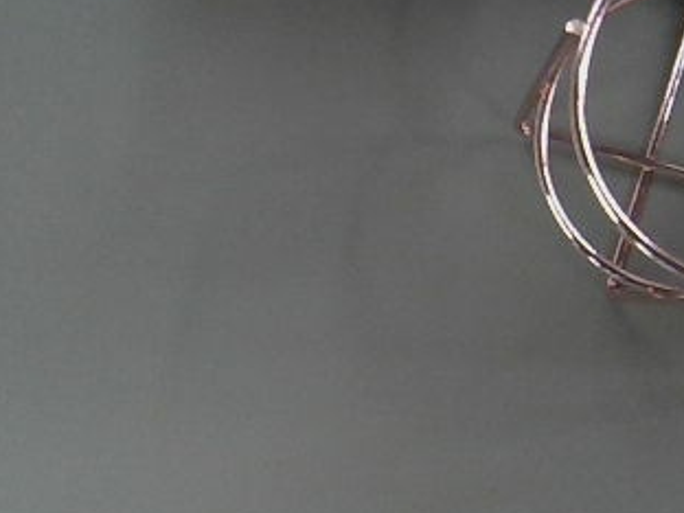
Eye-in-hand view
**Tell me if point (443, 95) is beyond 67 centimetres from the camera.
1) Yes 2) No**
2) No

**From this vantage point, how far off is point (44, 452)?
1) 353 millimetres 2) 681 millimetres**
1) 353 millimetres

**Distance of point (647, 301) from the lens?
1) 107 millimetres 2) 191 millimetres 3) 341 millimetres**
3) 341 millimetres

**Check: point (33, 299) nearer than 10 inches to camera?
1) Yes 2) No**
2) No

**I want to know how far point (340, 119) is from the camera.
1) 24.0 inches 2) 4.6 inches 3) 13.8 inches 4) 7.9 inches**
3) 13.8 inches

